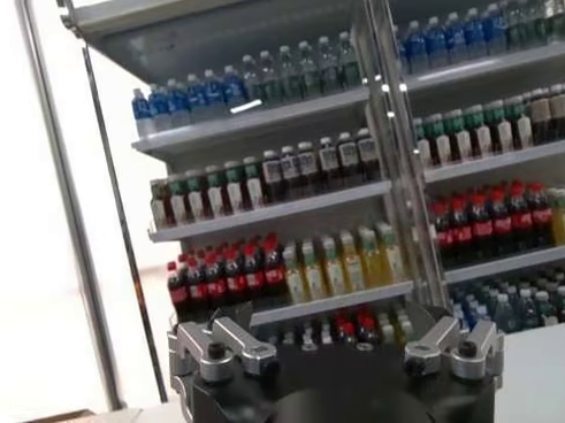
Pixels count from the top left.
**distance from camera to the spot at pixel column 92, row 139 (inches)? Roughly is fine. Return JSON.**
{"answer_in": 80}

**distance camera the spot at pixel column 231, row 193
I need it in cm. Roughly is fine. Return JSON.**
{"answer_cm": 137}

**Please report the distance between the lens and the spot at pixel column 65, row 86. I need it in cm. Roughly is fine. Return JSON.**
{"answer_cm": 203}

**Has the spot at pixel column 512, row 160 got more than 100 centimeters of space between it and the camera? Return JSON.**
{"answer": true}

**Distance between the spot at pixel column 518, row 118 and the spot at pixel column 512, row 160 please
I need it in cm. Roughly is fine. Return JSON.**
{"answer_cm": 15}

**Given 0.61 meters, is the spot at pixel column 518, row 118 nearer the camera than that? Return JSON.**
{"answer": false}

